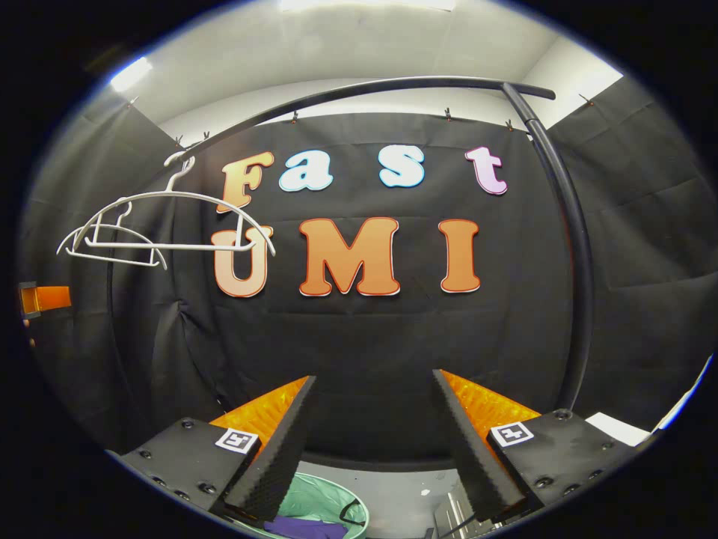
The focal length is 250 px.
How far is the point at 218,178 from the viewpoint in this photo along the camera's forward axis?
3.331 ft

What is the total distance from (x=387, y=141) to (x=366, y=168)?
0.214 meters

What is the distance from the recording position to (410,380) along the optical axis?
83.0 cm

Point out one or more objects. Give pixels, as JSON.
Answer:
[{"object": "hamper", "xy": [318, 497]}, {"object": "purple garment", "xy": [303, 528]}]

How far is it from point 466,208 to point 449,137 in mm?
452

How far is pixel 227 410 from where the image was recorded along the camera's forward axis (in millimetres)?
945

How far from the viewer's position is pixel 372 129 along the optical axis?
98.2 cm

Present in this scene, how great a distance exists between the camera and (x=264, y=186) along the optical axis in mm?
969

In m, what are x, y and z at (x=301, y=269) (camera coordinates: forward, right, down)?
(0.894, -0.218, 0.001)

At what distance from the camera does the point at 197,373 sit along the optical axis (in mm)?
905

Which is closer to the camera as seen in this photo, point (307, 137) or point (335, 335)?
point (335, 335)

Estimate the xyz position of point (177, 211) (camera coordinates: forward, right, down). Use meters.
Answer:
(0.994, -0.997, -0.367)

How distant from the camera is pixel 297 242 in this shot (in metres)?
0.905

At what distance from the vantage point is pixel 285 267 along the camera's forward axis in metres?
0.902

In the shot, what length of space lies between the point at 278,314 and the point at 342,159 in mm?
801

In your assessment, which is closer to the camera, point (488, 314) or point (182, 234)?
point (488, 314)

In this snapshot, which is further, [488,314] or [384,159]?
[384,159]

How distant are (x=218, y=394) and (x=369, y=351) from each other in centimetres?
90.4
